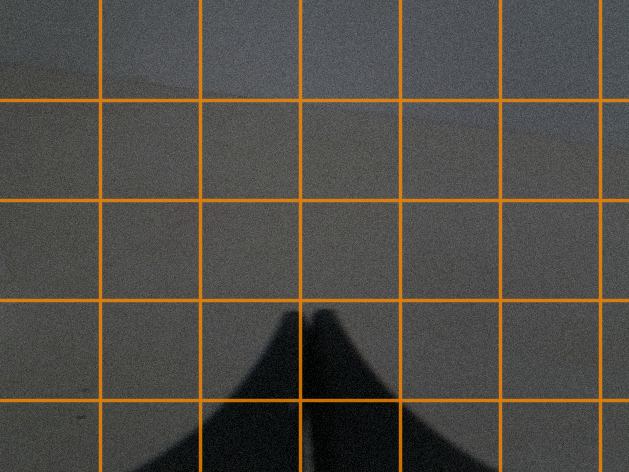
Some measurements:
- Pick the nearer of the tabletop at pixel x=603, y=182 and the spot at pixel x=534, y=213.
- The spot at pixel x=534, y=213
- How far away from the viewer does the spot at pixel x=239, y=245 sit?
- About 42.4 centimetres
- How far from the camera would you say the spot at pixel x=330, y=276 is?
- About 40.7 centimetres
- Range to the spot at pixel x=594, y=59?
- About 63.9 centimetres
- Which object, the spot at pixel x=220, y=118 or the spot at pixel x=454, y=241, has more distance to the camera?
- The spot at pixel x=220, y=118
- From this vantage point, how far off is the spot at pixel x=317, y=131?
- About 63.4 centimetres
